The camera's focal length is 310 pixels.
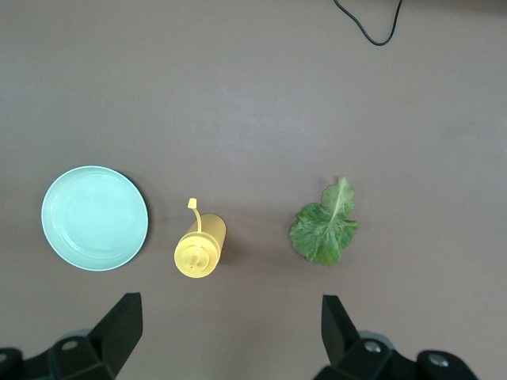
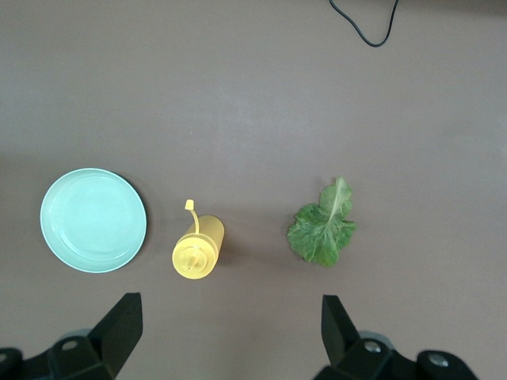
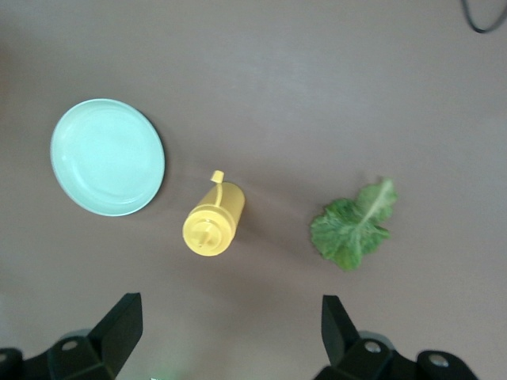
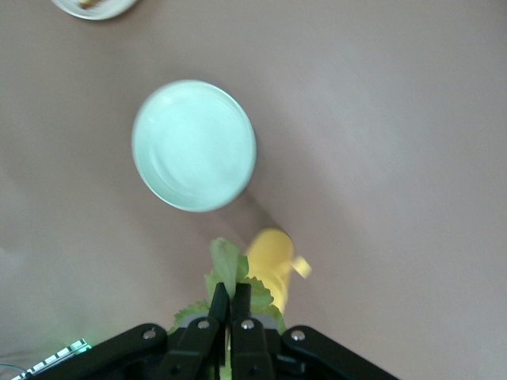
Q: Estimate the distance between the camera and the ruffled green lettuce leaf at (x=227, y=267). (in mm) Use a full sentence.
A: From where the picture was taken, the ruffled green lettuce leaf at (x=227, y=267) is about 170 mm away.
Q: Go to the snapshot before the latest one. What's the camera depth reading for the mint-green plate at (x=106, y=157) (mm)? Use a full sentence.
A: The distance between the lens and the mint-green plate at (x=106, y=157) is 531 mm.
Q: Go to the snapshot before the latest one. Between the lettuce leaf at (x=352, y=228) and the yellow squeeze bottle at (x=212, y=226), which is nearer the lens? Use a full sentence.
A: Looking at the yellow squeeze bottle at (x=212, y=226) and the lettuce leaf at (x=352, y=228), the camera sits closer to the yellow squeeze bottle.
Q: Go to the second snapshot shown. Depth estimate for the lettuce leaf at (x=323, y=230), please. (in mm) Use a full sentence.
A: The lettuce leaf at (x=323, y=230) has a depth from the camera of 574 mm.
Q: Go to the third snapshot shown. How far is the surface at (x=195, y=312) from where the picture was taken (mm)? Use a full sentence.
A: The surface at (x=195, y=312) lies at roughly 592 mm from the camera.
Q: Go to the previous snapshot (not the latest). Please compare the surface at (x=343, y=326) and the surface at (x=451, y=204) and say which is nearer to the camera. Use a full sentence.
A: Of the surface at (x=343, y=326) and the surface at (x=451, y=204), the camera is closer to the surface at (x=343, y=326).
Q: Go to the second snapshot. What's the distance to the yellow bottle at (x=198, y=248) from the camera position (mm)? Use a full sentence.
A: The yellow bottle at (x=198, y=248) appears at a camera distance of 418 mm.
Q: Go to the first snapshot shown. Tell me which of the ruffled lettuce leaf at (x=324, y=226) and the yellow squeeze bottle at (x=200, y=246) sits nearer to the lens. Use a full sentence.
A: Comparing how far the ruffled lettuce leaf at (x=324, y=226) and the yellow squeeze bottle at (x=200, y=246) are from the camera, the nearer is the yellow squeeze bottle.
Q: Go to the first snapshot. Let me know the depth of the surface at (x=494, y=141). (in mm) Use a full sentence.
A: The photo places the surface at (x=494, y=141) at a depth of 569 mm.
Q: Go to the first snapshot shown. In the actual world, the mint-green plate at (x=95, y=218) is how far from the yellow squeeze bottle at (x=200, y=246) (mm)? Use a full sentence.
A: A straight line from the mint-green plate at (x=95, y=218) to the yellow squeeze bottle at (x=200, y=246) would be 283 mm long.
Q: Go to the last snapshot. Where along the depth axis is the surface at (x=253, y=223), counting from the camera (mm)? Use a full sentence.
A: The z-distance from the camera to the surface at (x=253, y=223) is 501 mm.
